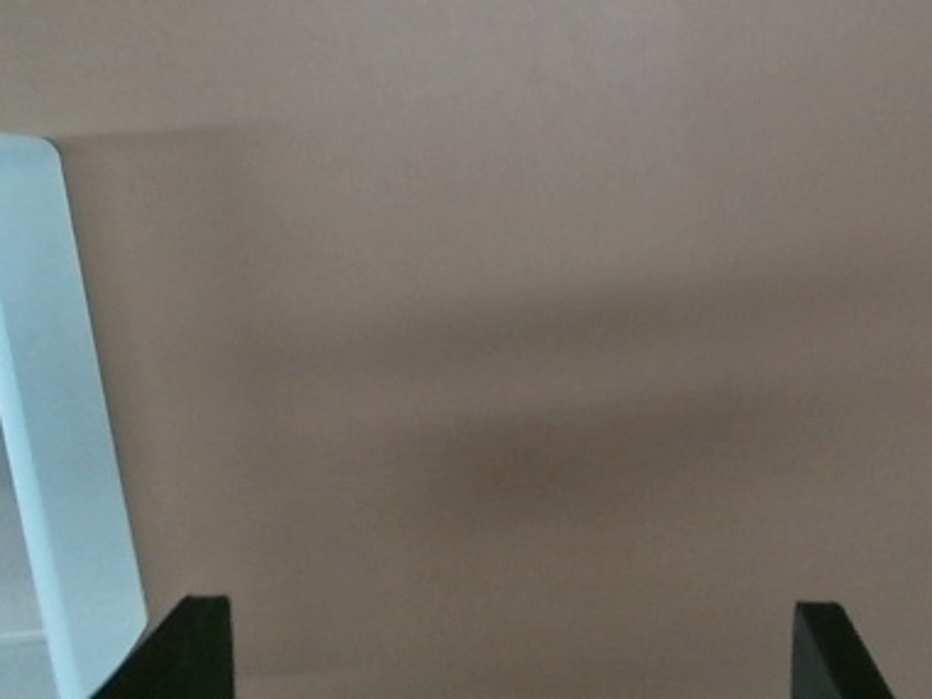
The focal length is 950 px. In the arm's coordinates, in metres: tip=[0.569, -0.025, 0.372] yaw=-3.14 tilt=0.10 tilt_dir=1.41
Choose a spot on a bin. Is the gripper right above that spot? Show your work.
Bin: pixel (35, 394)
Spot straight below the gripper: (570, 243)
Gap right in the image ≈ -0.267 m
Gap up in the image ≈ -0.058 m
Image right, in the arm's axes = (cos(yaw), sin(yaw)) = (cos(-3.14), sin(-3.14)) = (-1.000, -0.002)
Image up, in the arm's axes = (-sin(yaw), cos(yaw)) = (0.002, -1.000)
Move = gap right · image right + gap up · image up = -0.267 · (-1.000, -0.002) + (-0.058) · (0.002, -1.000) = (0.267, 0.059) m
New position = tip + move = (0.569, -0.025) + (0.267, 0.059) = (0.836, 0.034) m
Distance to move = √(0.267² + 0.059²) = 0.273 m
Lined up (within 0.02 m)? 0.273 ≥ 0.02, so no
